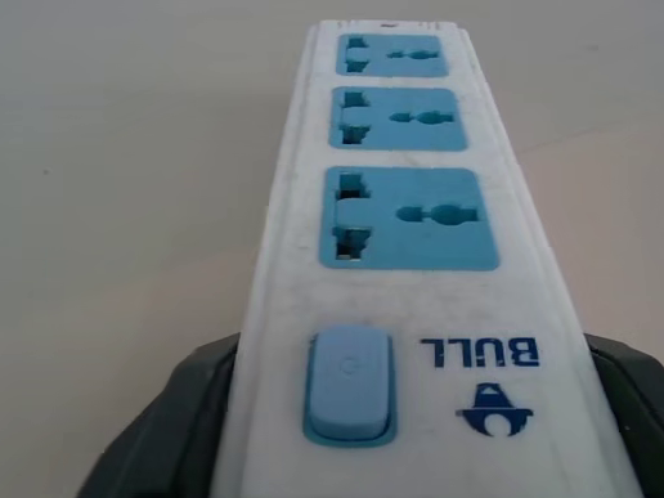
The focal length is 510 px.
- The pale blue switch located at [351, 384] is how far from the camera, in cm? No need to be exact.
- around 7 centimeters
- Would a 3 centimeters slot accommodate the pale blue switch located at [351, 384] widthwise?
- yes
